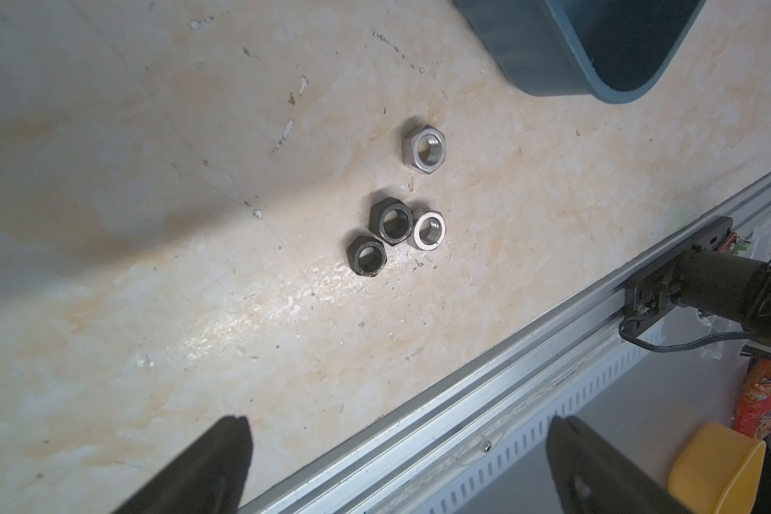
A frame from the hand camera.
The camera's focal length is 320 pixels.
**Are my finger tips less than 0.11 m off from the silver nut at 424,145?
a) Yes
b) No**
b) No

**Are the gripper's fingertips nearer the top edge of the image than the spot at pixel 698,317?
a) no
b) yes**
a) no

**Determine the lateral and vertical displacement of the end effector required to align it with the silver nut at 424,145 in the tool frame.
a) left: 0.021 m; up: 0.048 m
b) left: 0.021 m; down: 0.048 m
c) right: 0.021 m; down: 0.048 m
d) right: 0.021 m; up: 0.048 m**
d) right: 0.021 m; up: 0.048 m

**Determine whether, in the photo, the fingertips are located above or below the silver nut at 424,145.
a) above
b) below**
b) below

